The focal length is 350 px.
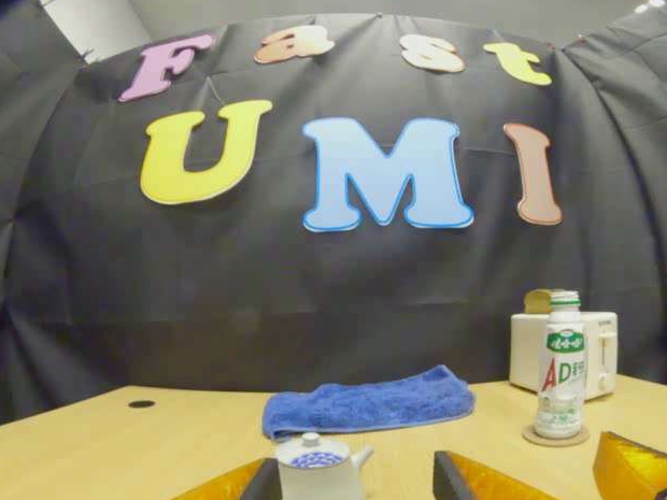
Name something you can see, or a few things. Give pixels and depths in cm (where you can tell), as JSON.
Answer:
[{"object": "teapot", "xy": [320, 482], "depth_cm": 20.9}, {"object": "table", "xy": [15, 455]}, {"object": "printed label", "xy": [564, 356], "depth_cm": 33.3}]

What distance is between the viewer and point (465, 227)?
734mm

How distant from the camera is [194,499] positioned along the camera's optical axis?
3.25 inches

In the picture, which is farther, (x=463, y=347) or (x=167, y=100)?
(x=167, y=100)

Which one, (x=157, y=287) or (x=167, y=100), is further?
(x=167, y=100)

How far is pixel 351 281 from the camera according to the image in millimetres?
722

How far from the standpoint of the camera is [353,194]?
760mm

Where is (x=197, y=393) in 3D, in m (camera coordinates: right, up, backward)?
(-0.323, -0.357, -0.693)

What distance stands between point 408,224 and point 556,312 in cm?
42.2

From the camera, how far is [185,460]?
1.100 feet

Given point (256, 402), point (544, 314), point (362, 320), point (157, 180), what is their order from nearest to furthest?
point (544, 314) → point (256, 402) → point (362, 320) → point (157, 180)

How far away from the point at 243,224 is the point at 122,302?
374 mm

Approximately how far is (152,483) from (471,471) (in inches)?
14.31

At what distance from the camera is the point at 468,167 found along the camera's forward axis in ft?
2.525

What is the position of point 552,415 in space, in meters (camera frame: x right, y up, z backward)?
(0.272, -0.220, -0.318)

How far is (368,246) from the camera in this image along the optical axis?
28.88 inches

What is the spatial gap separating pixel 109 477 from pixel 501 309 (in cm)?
80.0

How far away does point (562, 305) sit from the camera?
1.171 ft
